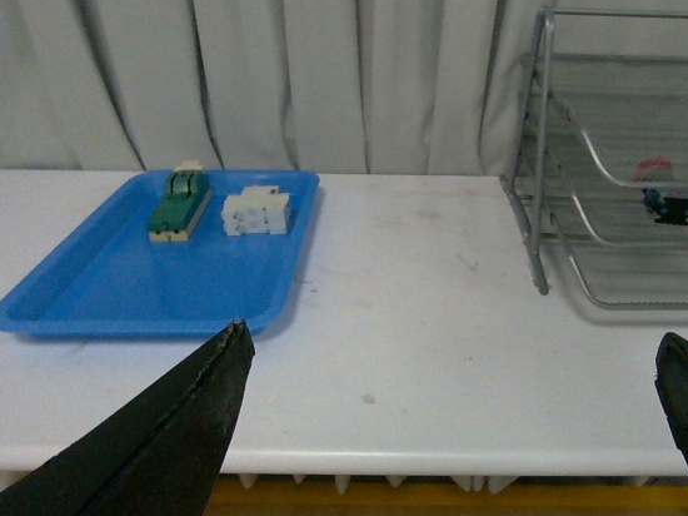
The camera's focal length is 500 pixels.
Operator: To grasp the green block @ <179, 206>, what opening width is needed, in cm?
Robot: Approximately 5.6 centimetres.
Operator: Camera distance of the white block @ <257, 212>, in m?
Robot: Approximately 0.607 metres.
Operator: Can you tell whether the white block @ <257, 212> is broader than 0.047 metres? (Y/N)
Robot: Y.
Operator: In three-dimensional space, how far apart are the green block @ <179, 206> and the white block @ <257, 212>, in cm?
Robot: Approximately 10.3 centimetres.
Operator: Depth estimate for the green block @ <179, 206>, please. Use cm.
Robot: Approximately 62.2 centimetres.
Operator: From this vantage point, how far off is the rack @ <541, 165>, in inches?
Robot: Approximately 21.6 inches.
